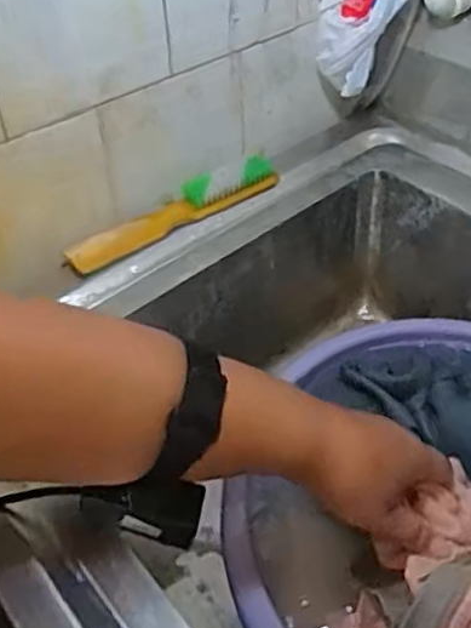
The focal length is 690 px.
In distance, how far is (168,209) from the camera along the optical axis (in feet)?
2.009

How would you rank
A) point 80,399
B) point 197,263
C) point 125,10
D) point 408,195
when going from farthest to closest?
point 408,195, point 197,263, point 125,10, point 80,399

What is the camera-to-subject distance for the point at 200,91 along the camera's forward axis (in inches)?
23.66

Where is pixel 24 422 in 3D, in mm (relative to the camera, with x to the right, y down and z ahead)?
(-105, 52, 365)

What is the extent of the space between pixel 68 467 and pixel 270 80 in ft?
1.391

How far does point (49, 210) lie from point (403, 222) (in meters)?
0.352

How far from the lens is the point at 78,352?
364mm

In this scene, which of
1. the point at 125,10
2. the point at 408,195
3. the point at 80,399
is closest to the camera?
the point at 80,399

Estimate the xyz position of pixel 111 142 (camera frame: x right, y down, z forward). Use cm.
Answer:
(-10.2, -14.3, 55.8)

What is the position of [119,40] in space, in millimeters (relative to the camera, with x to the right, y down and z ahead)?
(-94, -219, 525)

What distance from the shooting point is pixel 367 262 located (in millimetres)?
762

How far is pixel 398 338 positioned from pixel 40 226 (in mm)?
320

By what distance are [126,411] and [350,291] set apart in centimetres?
44.0

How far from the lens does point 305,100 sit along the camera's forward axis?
69.9 cm

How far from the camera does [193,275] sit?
1.913ft

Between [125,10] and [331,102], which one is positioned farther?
[331,102]

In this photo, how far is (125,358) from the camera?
37.0 cm

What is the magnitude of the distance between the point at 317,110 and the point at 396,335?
0.869ft

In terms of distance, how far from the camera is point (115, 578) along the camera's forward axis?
0.412 meters

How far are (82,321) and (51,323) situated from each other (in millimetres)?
16

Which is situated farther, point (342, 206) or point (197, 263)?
point (342, 206)

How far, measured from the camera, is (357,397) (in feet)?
1.949
